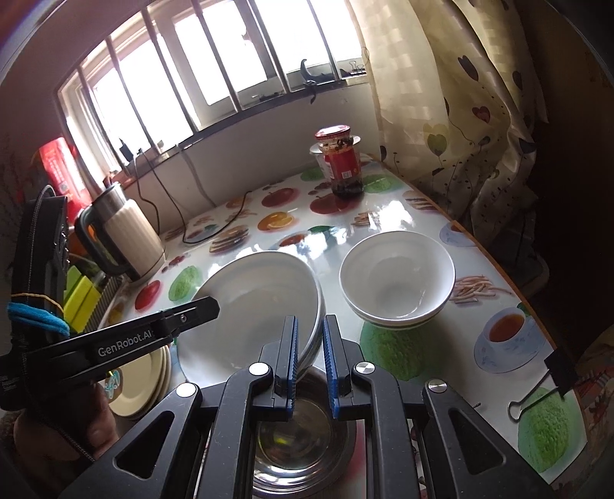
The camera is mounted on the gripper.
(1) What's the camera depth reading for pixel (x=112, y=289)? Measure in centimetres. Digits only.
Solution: 50.3
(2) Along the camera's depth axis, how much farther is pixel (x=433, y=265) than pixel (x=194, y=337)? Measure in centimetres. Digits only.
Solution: 5.6
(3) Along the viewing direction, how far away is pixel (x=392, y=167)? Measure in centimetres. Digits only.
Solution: 53.5
